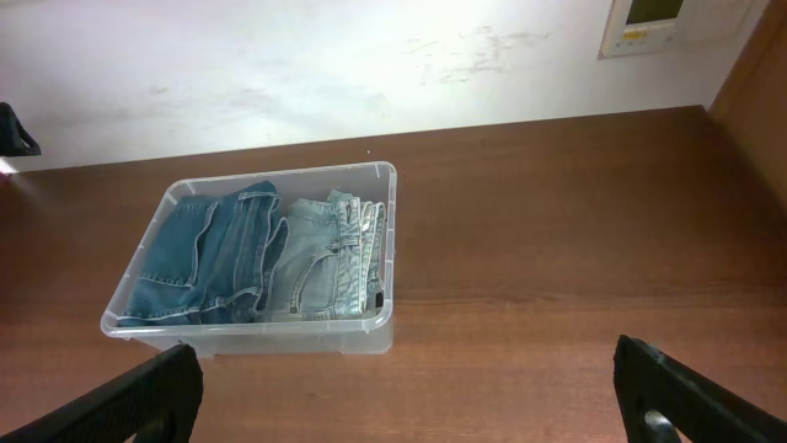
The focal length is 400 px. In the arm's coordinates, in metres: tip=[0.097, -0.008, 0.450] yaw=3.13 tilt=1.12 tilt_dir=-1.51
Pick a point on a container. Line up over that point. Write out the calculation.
Container: pixel (359, 336)
Spot straight below the gripper: below the picture
Error right in the picture ≈ -0.092 m
Error up in the picture ≈ 0.172 m
Picture right, in the arm's axes = (cos(yaw), sin(yaw)) = (cos(3.13), sin(3.13)) = (-1.000, 0.012)
Picture up, in the arm's axes = (-sin(yaw), cos(yaw)) = (-0.012, -1.000)
Move = error right × picture right + error up × picture up = -0.092 × (-1.000, 0.012) + 0.172 × (-0.012, -1.000) = (0.090, -0.173) m
New position = tip + move = (0.097, -0.008) + (0.090, -0.173) = (0.187, -0.181) m
Length of the move = √(0.090² + (-0.173)²) = 0.195 m
Lined up to begin with (within 0.02 m)? 0.195 ≥ 0.02, so no
